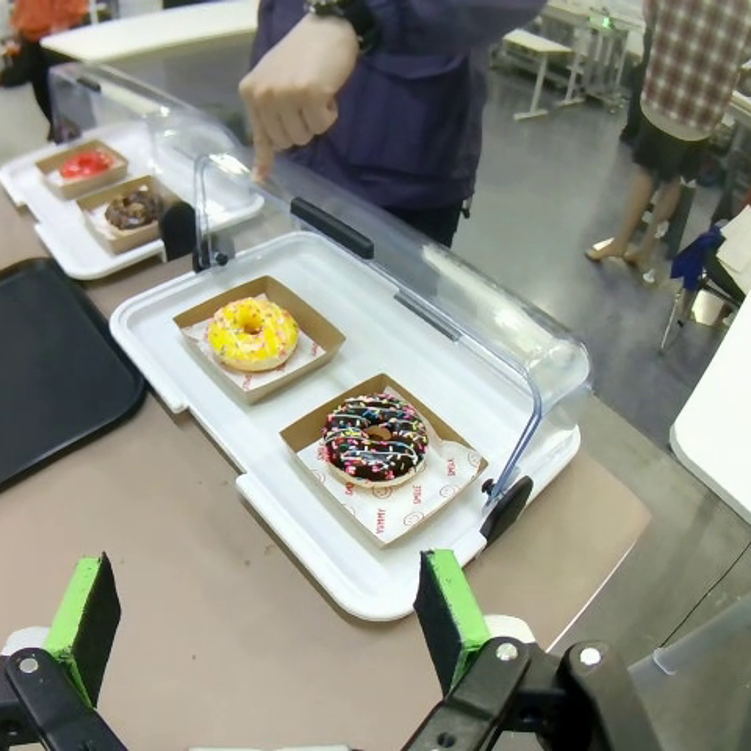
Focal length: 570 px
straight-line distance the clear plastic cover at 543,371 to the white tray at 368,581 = 8 inches
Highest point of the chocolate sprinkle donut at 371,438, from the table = 2 inches
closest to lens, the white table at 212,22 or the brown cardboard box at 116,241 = the brown cardboard box
